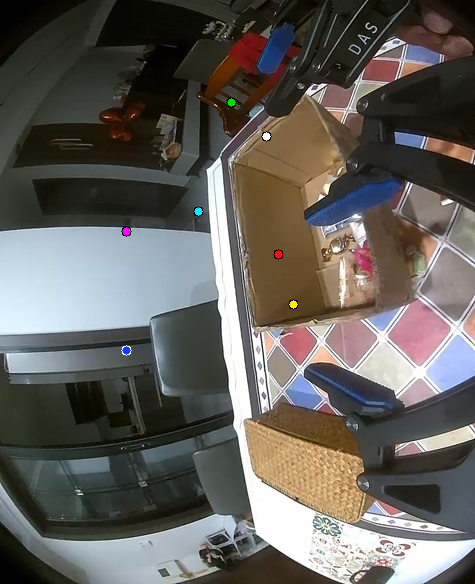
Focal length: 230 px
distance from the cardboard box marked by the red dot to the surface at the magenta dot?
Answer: A string stretched from the cardboard box marked by the red dot to the surface at the magenta dot would measure 120.8 cm.
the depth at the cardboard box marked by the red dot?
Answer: The distance from the camera to the cardboard box marked by the red dot is 28.7 cm.
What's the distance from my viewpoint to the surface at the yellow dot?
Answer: The z-distance from the camera to the surface at the yellow dot is 28.8 cm.
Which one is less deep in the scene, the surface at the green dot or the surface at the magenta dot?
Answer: Of the surface at the green dot and the surface at the magenta dot, the camera is closer to the surface at the green dot.
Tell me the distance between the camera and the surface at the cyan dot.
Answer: In camera coordinates, the surface at the cyan dot has a depth of 237.2 cm.
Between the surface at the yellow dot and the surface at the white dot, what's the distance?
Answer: Straight-line distance, the surface at the yellow dot to the surface at the white dot: 22.2 cm.
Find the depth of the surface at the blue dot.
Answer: The surface at the blue dot has a depth from the camera of 120.1 cm.
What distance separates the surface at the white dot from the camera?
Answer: The surface at the white dot has a depth from the camera of 23.0 cm.
